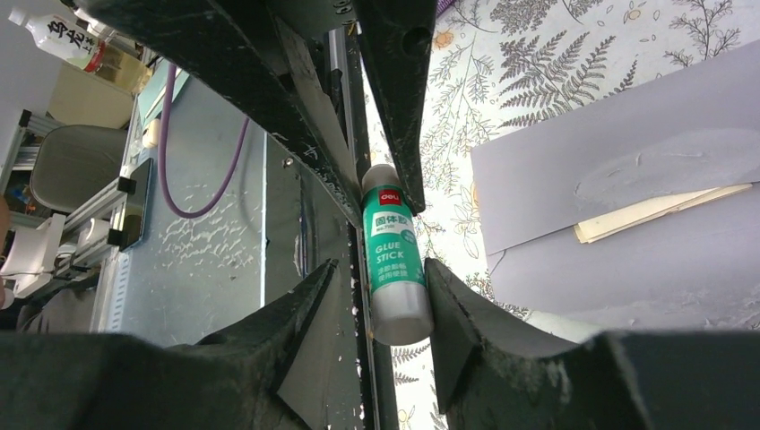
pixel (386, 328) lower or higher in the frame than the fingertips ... lower
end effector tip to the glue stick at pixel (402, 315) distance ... 3 cm
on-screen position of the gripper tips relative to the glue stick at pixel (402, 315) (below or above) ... above
